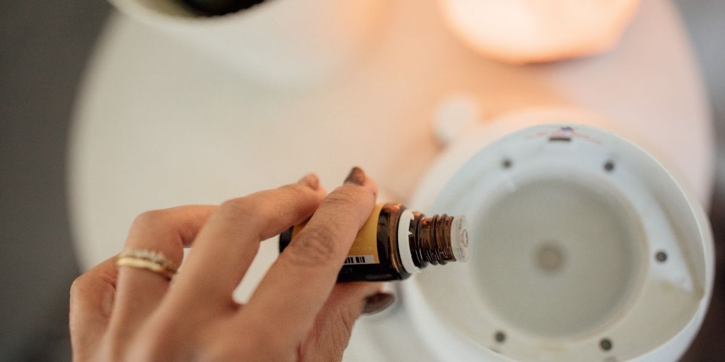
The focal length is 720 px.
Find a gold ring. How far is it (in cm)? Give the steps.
Location: (147, 261)
Edges: (118, 254), (177, 268)
Size in pixels = sqrt((177 - 118)**2 + (268 - 254)**2) = 61 px
Physical size ~ 1.9 cm
Depth = focal length * physical size / size in pixels = 720 * 1.9 / 61 = 22.4 cm
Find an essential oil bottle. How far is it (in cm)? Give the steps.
Location: (398, 244)
Edges: (280, 251), (467, 236)
Size in pixels = sqrt((467 - 280)**2 + (251 - 236)**2) = 188 px
Physical size ~ 6.4 cm
Depth = focal length * physical size / size in pixels = 720 * 6.4 / 188 = 24.5 cm
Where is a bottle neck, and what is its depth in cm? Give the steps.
Location: (431, 239)
Edges: (431, 216), (431, 263)
Size in pixels = 263 - 216 = 47 px
Physical size ~ 1.6 cm
Depth = focal length * physical size / size in pixels = 720 * 1.6 / 47 = 24.5 cm
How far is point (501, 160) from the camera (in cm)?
30.5
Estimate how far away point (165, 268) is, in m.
0.221
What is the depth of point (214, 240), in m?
0.209
